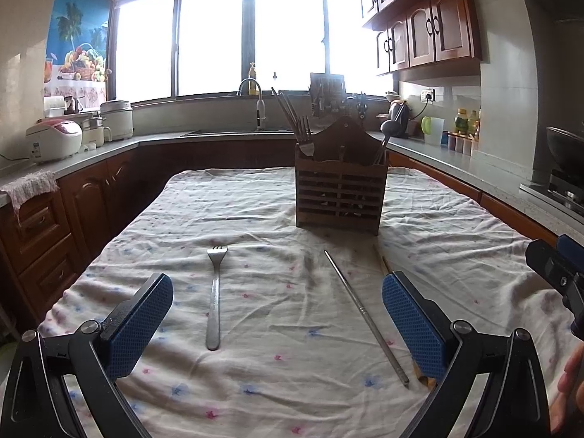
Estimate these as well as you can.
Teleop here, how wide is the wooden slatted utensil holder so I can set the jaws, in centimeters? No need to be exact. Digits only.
14

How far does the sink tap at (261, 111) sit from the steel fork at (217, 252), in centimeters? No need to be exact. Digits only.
159

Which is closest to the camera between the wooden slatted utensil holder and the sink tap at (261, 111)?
wooden slatted utensil holder

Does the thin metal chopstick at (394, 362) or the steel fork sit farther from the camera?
steel fork

